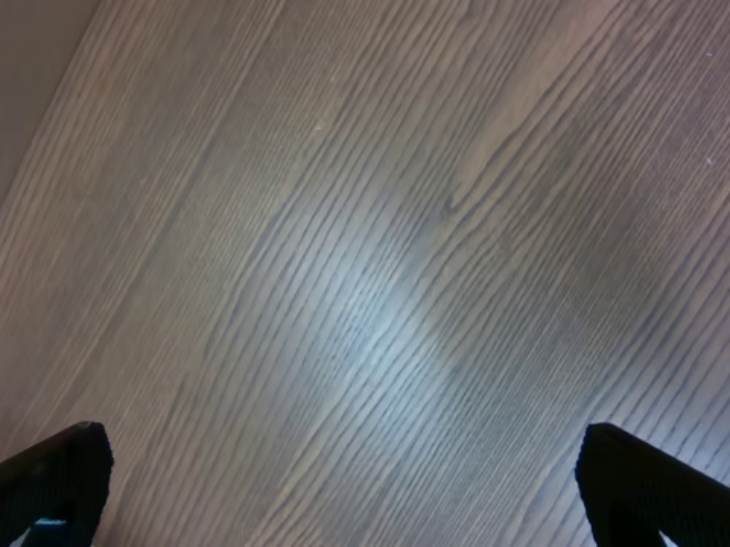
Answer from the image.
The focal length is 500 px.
Q1. I'm trying to figure out if point (x=434, y=23) or point (x=601, y=491) is closer to the camera. Which?
A1. Point (x=601, y=491).

Q2. What distance is point (x=434, y=43) from the camera at? Give it in millimeters.
A2. 391 mm.

Q3. What's the distance to point (x=420, y=287) from the camera position? Give it in millimeters.
A3. 392 mm.

Q4. How far away from the viewer does point (x=425, y=230) sit? Give it in millimeters.
A4. 392 mm.

Q5. Is the gap between the camera and point (x=596, y=173) smaller than 190 mm?
A5. No.

Q6. Find the depth of point (x=615, y=72). Give it in millimeters.
A6. 370 mm.

